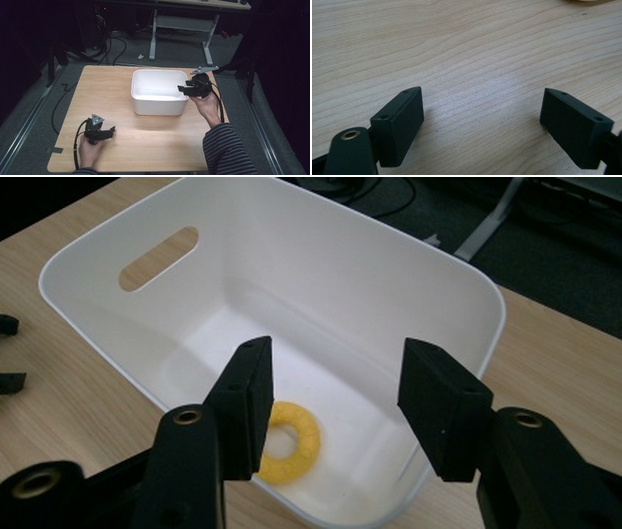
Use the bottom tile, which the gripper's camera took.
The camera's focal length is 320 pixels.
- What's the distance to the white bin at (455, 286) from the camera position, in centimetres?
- It's roughly 21.7cm from the lens.
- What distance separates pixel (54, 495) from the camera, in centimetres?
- Approximately 5.2cm.
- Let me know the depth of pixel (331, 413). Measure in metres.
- Roughly 0.305m.
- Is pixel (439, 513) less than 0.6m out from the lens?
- yes
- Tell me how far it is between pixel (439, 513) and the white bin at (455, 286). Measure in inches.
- About 7.2in, straight-line.
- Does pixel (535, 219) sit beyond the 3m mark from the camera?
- no
